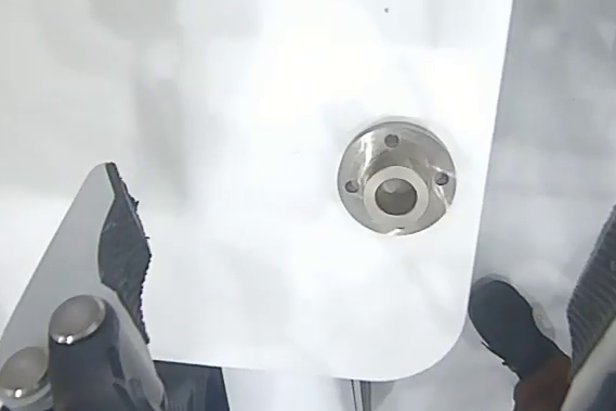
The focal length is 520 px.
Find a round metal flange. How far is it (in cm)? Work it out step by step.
Location: (395, 180)
Edge pixels: (355, 138), (437, 219)
Apparent size = √((437 − 355)² + (219 − 138)²) = 115 px
True size ≈ 5.4 cm
Distance from the camera = focal length × true size / apparent size = 520 × 5.4 / 115 = 24.4 cm
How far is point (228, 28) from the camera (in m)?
0.232
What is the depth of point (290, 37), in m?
0.231
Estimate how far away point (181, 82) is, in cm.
24.3
